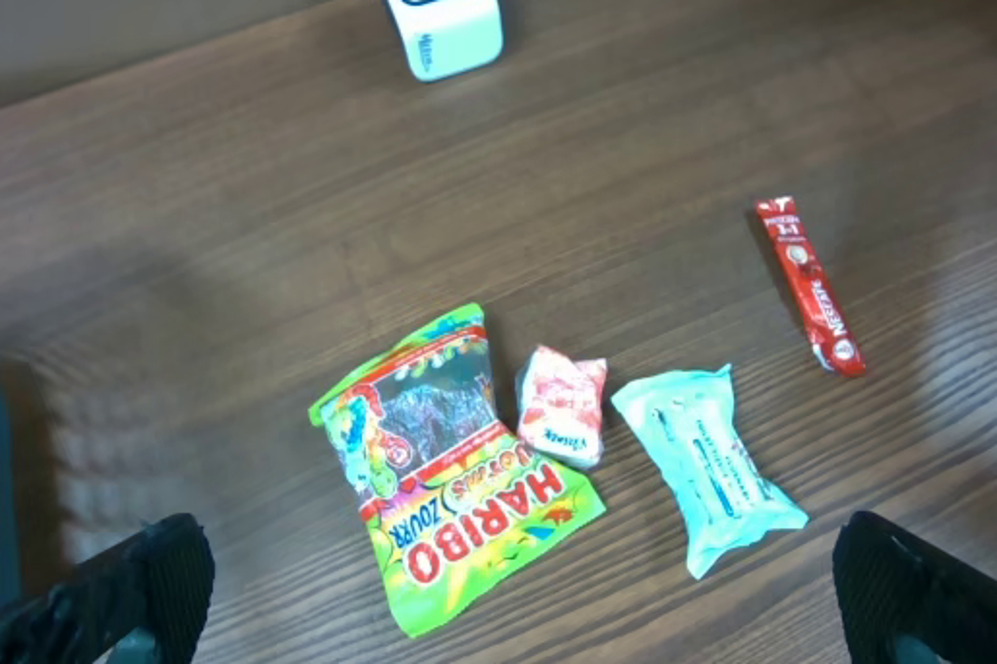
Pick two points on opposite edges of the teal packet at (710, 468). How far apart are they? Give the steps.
Physical size ≈ 11.6 cm
Opposite edges: (665, 374), (748, 545)
Size in pixels = √((748 − 665)² + (545 − 374)²) = 190 px
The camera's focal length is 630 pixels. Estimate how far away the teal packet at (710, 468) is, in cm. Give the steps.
Depth = focal length × physical size / size in pixels = 630 × 11.6 / 190 = 38.5 cm
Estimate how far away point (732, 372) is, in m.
0.447
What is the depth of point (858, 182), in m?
0.515
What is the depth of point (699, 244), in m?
0.493
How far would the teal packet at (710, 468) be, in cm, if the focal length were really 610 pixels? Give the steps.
Depth = focal length × physical size / size in pixels = 610 × 11.6 / 190 = 37.2 cm
